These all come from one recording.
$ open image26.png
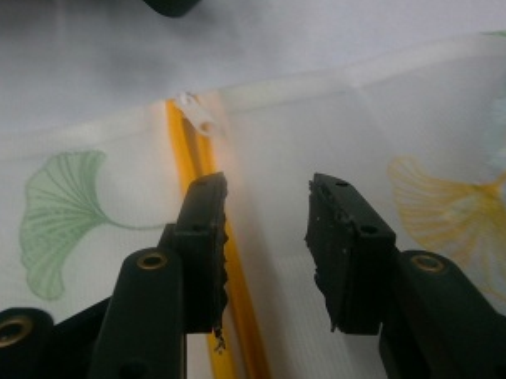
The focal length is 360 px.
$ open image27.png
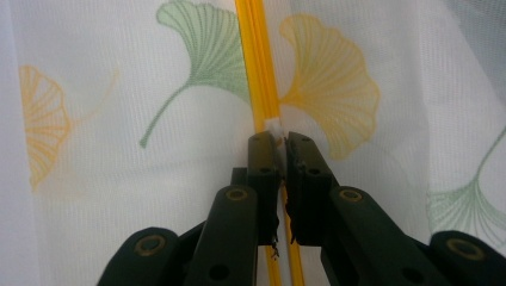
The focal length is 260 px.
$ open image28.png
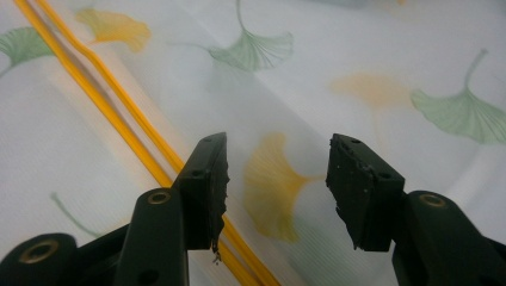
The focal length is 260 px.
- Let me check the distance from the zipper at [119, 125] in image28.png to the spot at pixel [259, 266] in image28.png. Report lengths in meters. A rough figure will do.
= 0.10
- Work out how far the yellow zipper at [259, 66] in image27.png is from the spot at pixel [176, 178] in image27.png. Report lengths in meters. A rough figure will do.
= 0.06
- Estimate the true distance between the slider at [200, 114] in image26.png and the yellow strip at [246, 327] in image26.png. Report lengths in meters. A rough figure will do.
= 0.08
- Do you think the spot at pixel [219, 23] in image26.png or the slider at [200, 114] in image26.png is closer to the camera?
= slider at [200, 114] in image26.png
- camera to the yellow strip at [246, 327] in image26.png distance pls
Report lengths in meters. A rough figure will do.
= 0.11
